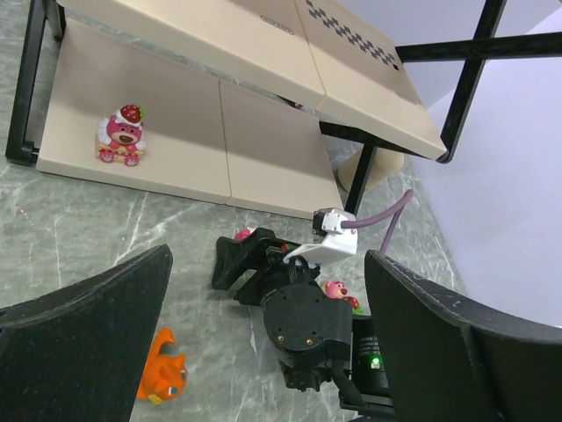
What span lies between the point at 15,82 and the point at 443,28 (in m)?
0.814

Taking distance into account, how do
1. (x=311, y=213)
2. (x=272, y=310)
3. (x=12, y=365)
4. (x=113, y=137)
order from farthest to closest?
1. (x=311, y=213)
2. (x=113, y=137)
3. (x=272, y=310)
4. (x=12, y=365)

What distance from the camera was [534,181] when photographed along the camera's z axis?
2.478 feet

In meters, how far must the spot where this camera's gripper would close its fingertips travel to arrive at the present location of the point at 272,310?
0.150

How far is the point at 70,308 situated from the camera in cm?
8.0

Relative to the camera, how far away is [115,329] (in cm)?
10.0

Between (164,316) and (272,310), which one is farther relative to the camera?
(164,316)

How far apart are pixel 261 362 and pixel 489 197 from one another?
0.704 meters

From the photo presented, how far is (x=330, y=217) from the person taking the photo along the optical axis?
0.340 meters

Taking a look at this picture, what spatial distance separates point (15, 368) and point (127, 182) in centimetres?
38.4

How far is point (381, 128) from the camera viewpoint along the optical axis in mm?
404

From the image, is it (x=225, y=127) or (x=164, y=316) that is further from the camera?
(x=225, y=127)

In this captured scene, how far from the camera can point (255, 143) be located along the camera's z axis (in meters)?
0.570

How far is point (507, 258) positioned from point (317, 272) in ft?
2.020

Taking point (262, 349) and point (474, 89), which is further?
point (474, 89)

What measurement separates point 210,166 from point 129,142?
0.124 m

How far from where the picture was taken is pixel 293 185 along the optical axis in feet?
1.888

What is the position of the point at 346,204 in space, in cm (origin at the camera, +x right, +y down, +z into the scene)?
(12.6, -1.7, 65.0)

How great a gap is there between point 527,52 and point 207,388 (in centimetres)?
53.7

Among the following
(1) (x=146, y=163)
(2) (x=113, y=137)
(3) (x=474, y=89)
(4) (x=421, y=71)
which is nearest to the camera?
(2) (x=113, y=137)

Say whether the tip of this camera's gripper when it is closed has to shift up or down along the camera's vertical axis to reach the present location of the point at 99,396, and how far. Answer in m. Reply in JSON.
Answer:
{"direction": "down", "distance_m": 0.032}

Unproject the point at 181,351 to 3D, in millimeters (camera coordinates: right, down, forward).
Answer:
(-108, 152, 376)

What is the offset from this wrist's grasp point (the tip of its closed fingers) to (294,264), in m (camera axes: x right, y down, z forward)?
(0.022, 0.036, 0.215)

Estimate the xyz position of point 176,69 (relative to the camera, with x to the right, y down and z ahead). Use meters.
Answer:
(-0.164, -0.229, 0.546)

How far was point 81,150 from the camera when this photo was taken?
1.275ft

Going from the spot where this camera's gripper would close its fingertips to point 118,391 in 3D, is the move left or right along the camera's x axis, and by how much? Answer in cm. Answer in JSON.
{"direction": "left", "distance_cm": 4.3}

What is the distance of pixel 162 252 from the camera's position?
14.1 centimetres
